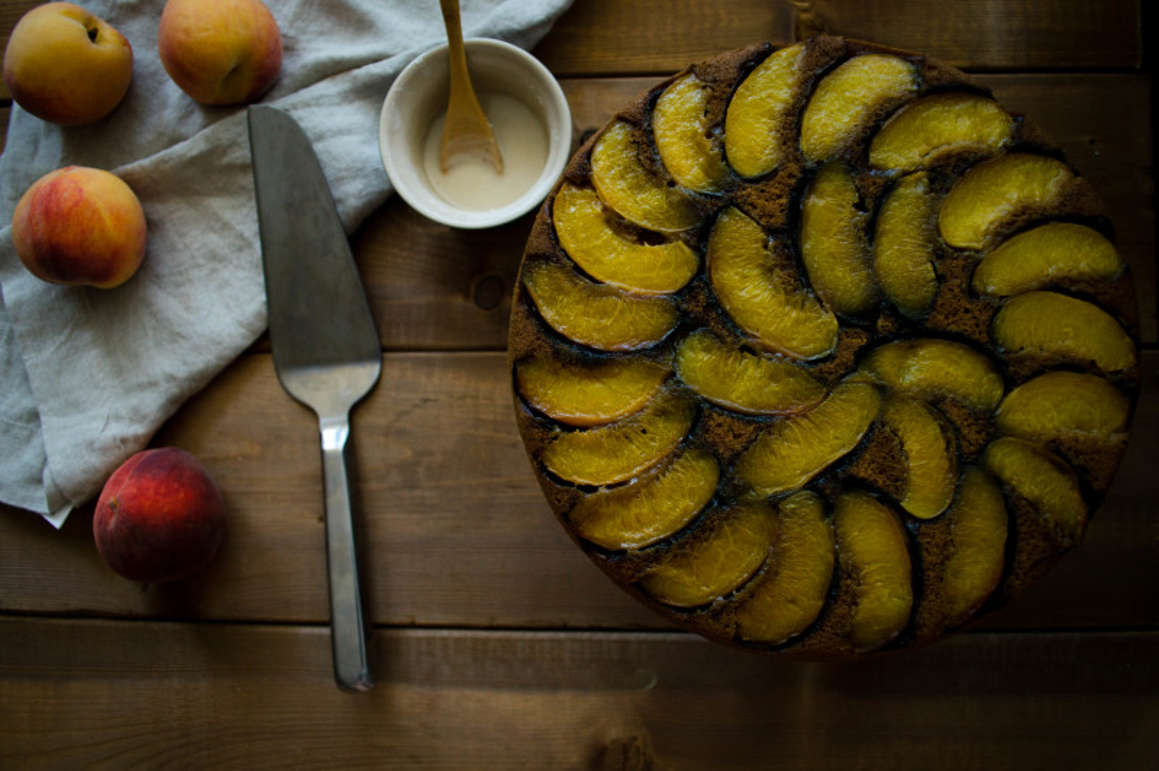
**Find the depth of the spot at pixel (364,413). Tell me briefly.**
Roughly 53.1 centimetres from the viewpoint.

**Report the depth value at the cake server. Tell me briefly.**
Depth: 52.0 centimetres.

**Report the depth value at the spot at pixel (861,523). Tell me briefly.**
Maybe 42.5 centimetres.

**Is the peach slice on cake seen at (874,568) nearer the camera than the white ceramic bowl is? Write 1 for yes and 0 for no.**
1

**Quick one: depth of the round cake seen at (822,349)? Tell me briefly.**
Roughly 43.2 centimetres from the viewpoint.

